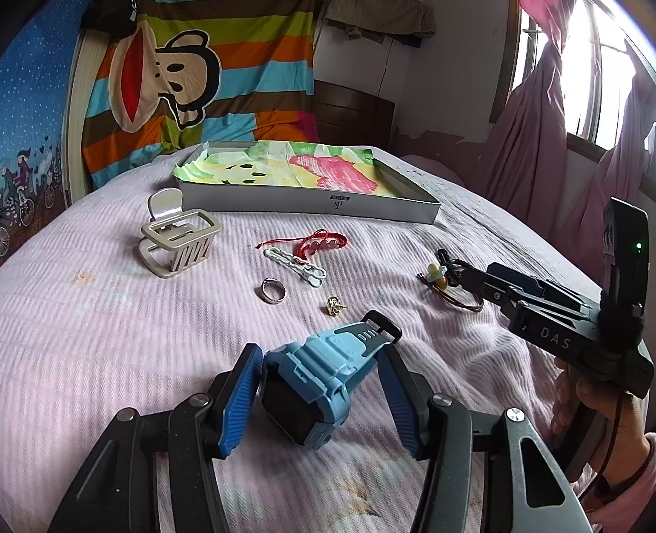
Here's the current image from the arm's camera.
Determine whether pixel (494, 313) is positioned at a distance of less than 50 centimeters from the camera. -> Yes
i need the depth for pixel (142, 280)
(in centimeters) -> Approx. 13.8 centimeters
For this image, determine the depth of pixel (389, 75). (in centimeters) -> Approx. 151.2 centimeters
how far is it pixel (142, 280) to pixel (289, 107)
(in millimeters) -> Approx. 1489 millimeters
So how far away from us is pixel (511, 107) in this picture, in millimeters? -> Approx. 817 millimeters
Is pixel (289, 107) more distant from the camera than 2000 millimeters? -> No
